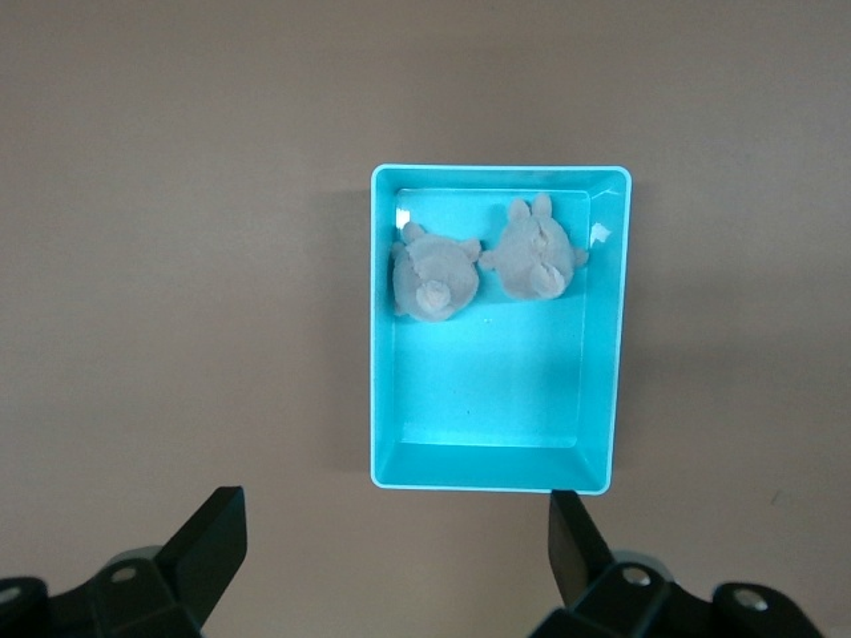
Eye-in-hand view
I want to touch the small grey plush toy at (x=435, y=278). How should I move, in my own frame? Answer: 1.5 centimetres to the right / 7.7 centimetres up / 36.0 centimetres forward.
